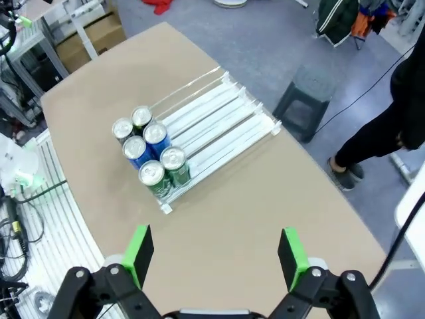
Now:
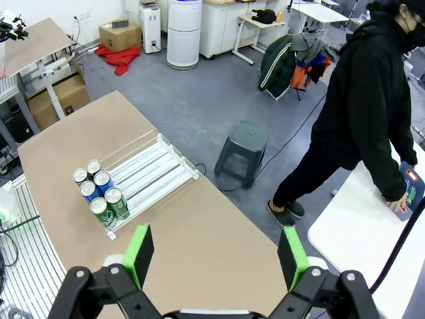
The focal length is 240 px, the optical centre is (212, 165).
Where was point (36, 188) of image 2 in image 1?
[63, 146]
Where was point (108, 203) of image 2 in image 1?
[166, 169]
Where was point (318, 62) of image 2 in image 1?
[382, 12]
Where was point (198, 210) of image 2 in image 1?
[281, 176]
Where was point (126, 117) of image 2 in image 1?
[179, 53]
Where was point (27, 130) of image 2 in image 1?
[56, 78]
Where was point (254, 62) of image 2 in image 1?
[308, 5]
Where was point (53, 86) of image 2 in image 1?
[84, 28]
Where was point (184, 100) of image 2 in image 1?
[235, 39]
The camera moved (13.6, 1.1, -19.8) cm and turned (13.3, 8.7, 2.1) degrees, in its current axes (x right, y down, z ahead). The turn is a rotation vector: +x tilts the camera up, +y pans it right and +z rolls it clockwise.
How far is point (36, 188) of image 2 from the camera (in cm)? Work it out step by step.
In image 1: (63, 146)
Lens distortion: too large to triangulate
Estimated depth ≈ 76.6 cm
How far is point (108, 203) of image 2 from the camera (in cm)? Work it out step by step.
In image 1: (166, 169)
Lens distortion: too large to triangulate
Estimated depth ≈ 64.7 cm
